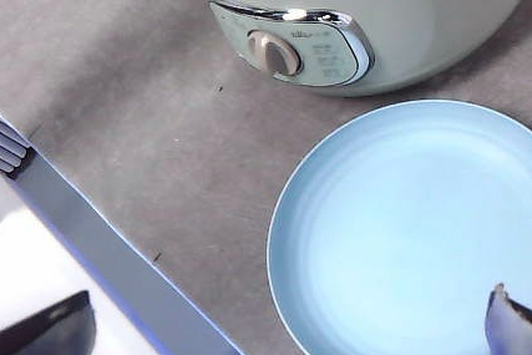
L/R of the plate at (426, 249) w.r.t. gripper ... right
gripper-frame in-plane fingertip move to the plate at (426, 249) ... right 0.090 m, down 0.095 m
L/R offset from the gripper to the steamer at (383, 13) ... right 0.055 m
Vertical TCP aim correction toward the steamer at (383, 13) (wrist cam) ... up
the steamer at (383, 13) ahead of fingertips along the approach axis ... 0.243 m
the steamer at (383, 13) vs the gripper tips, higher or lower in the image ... higher
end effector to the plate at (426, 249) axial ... 0.220 m
